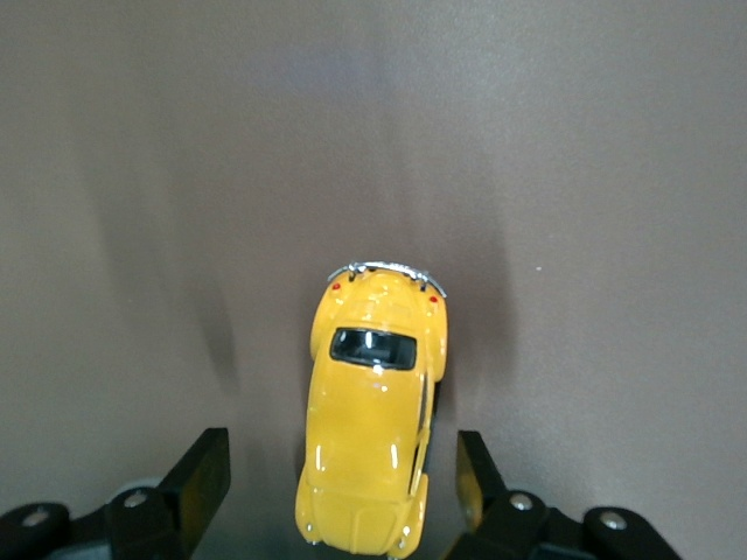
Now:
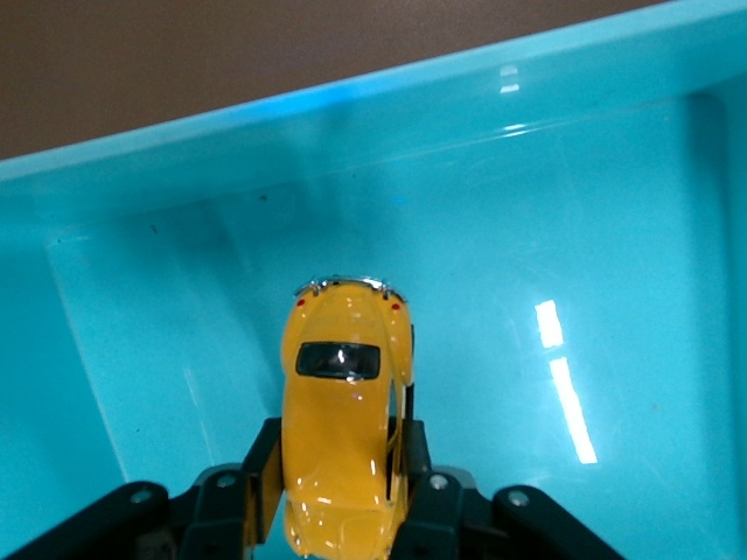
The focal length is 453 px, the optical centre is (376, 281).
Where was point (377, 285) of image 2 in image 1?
moved
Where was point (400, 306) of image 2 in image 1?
moved
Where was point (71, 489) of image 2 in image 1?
out of view
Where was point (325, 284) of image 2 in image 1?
moved
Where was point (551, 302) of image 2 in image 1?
out of view
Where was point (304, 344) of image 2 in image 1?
moved
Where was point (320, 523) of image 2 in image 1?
moved
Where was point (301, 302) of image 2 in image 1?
moved
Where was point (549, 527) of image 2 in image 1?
on the gripper
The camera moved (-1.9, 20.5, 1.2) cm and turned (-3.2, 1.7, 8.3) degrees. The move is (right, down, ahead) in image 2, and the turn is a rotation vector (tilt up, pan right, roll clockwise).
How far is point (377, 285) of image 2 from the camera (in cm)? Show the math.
Match in image 1: it moved, so can't triangulate
Depth by eye ≈ 15.3 cm
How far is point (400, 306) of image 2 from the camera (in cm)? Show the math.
Match in image 1: it moved, so can't triangulate
Depth by eye ≈ 15.3 cm
